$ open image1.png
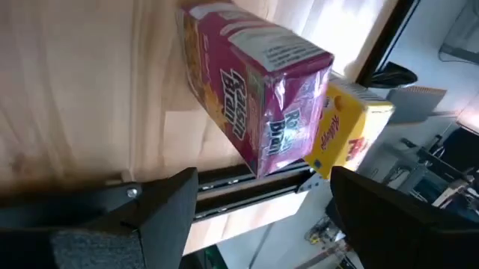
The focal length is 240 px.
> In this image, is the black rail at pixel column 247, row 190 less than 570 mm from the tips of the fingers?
Yes.
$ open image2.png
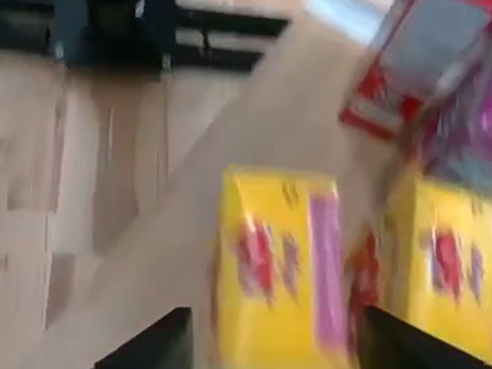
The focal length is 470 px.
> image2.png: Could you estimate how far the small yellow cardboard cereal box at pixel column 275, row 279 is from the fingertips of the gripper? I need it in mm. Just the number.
24
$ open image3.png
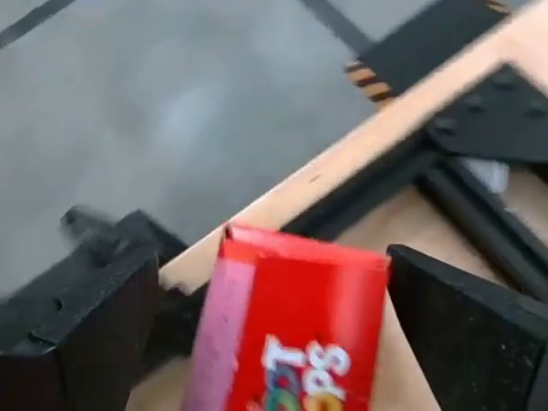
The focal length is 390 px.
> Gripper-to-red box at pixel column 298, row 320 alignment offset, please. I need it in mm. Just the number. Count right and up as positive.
(4, -6)
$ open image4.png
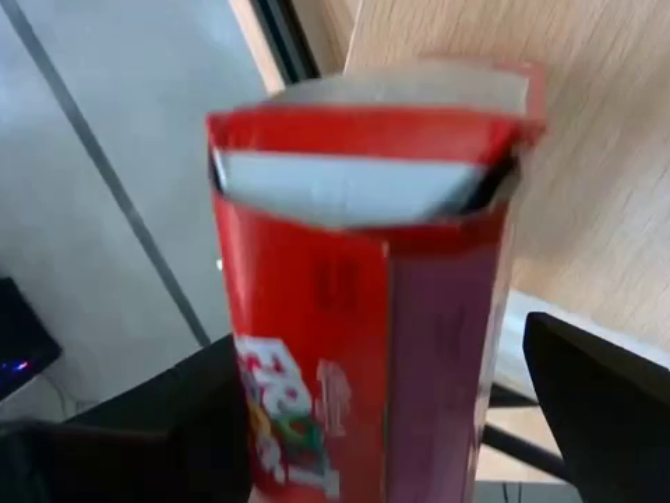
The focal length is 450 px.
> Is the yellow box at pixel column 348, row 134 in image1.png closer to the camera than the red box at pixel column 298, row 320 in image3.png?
No.
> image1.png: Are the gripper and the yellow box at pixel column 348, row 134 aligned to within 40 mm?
No.
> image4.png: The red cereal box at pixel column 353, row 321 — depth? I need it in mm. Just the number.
56
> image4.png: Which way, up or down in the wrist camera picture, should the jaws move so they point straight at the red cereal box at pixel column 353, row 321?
up
